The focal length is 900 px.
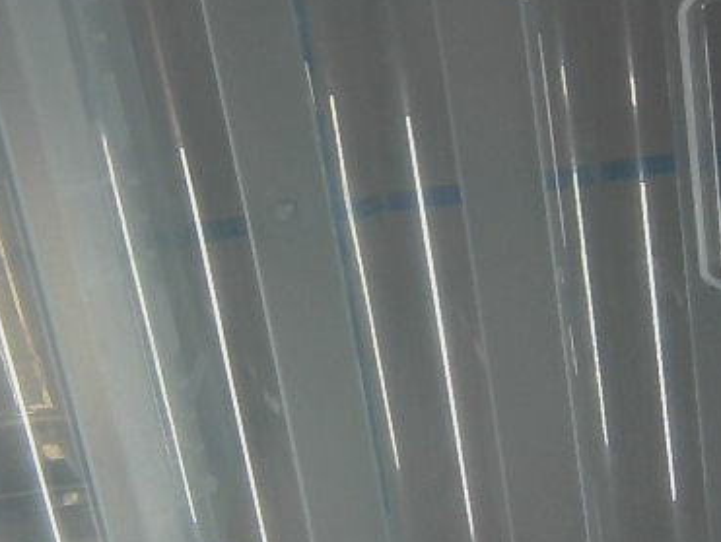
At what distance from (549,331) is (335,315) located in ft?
0.358

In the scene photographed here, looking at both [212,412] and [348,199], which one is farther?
[212,412]

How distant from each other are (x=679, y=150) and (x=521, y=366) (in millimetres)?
135

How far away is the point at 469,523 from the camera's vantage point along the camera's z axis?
485 mm

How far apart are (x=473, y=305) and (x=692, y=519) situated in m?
0.174

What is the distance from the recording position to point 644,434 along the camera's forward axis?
0.468 meters

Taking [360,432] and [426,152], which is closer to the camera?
[426,152]

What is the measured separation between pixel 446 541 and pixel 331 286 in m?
0.155

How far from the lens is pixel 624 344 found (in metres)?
0.456

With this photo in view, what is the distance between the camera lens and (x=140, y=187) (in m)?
0.440

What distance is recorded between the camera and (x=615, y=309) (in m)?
0.451

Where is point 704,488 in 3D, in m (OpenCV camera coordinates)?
(0.186, 0.118, 0.476)

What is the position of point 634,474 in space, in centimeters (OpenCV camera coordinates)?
(14.7, 11.0, 47.5)

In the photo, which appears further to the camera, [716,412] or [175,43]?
[716,412]

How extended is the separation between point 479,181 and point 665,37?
0.113m

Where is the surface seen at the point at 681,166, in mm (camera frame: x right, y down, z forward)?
(158, -52, 430)

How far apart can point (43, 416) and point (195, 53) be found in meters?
0.197

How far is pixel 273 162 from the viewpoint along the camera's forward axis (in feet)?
1.429

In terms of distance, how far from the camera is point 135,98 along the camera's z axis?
1.409ft

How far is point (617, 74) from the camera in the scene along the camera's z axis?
1.375 feet

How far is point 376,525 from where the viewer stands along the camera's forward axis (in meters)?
0.486
